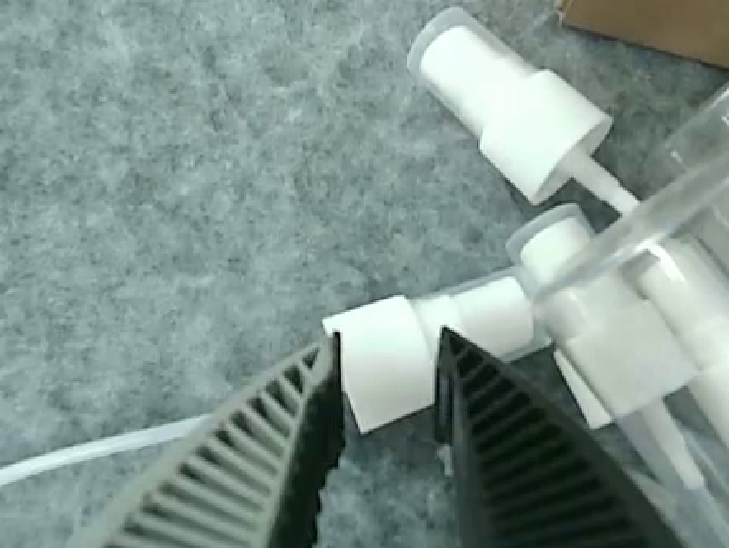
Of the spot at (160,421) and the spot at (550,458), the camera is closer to the spot at (550,458).
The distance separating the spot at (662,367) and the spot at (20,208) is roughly 14.3 centimeters.
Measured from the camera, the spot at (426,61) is 16.7 centimeters away.
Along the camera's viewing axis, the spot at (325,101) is 17.6 centimeters out.
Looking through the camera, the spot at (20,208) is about 17.6 centimeters away.
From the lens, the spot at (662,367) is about 14.1 centimeters away.
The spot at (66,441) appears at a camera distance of 16.4 centimeters.
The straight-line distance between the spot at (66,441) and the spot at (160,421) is 2.0 centimeters.
